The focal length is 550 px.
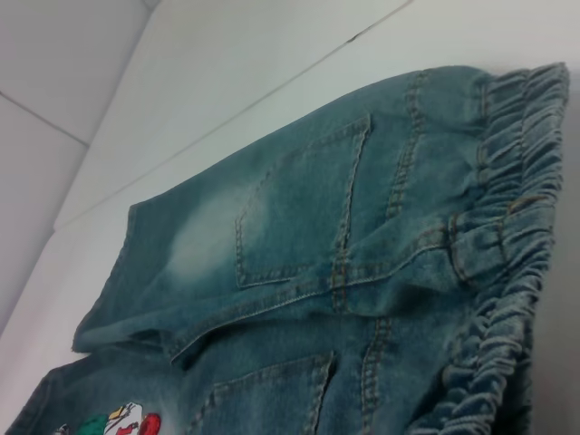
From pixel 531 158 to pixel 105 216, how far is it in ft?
2.112

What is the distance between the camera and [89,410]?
19.67 inches

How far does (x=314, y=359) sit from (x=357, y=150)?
0.133 m

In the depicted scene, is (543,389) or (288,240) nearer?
(543,389)

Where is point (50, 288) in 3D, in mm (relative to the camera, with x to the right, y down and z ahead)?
(-353, 101, 798)

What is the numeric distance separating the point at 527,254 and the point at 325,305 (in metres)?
0.103

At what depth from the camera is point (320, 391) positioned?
27.5 centimetres

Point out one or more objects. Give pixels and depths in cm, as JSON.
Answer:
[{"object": "gathered waistband", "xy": [507, 245], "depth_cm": 22.3}]

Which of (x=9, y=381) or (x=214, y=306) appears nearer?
(x=214, y=306)

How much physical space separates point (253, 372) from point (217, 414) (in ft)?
0.119

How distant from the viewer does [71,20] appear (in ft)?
3.533

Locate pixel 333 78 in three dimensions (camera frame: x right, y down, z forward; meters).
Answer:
(0.032, -0.119, 0.464)

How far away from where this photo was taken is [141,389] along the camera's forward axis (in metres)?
0.447

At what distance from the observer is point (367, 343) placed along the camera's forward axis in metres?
0.267

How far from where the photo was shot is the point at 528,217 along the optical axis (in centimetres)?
22.3

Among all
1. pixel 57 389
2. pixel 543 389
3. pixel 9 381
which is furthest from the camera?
pixel 9 381

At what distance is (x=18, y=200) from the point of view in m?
0.948

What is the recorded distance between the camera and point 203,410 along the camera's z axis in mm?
349
